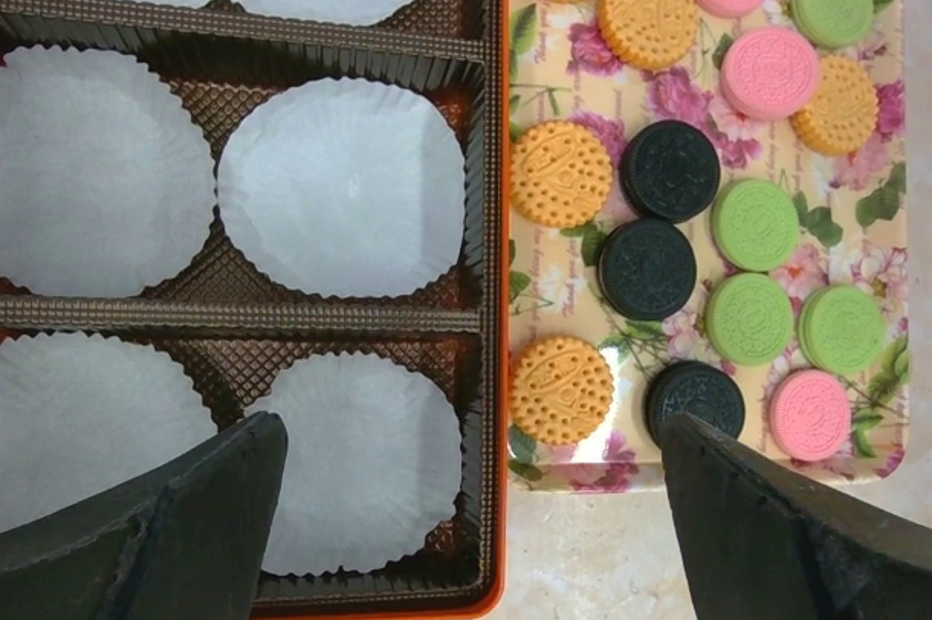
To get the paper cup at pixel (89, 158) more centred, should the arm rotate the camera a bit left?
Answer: yes
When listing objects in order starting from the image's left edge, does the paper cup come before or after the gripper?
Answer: before
